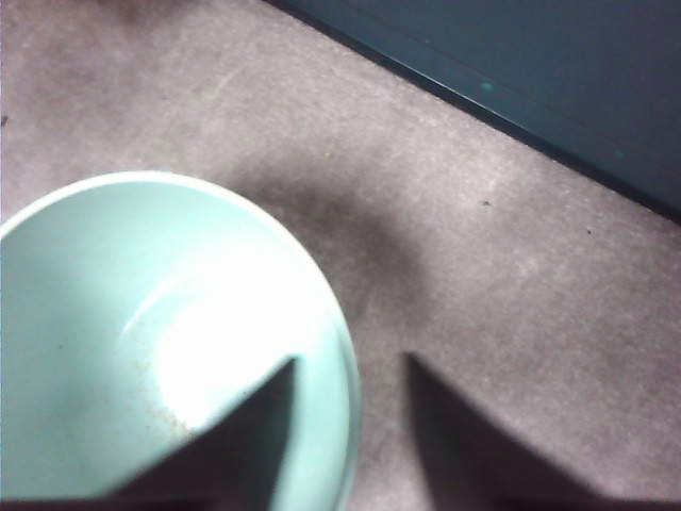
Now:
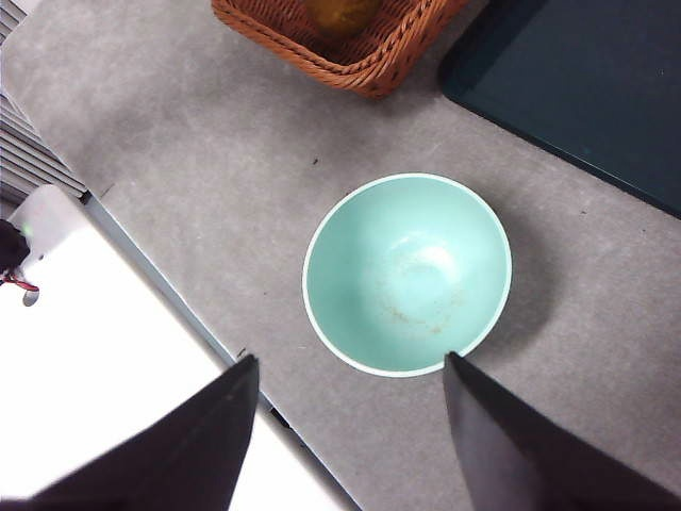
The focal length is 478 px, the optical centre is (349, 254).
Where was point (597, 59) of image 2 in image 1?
out of view
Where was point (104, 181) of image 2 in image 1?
out of view
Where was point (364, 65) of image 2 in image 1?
out of view
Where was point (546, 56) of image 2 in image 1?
out of view
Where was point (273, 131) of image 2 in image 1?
out of view
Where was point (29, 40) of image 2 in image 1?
out of view
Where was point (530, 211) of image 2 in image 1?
[397, 204]
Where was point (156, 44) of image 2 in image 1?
out of view
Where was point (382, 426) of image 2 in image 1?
out of view
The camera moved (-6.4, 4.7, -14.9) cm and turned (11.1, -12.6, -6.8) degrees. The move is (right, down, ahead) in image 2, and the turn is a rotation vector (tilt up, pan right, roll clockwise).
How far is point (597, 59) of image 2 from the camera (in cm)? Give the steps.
Match in image 1: out of view, so can't triangulate
Estimated depth ≈ 32.7 cm
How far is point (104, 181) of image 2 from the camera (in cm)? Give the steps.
Match in image 1: out of view, so can't triangulate
Estimated depth ≈ 45.6 cm
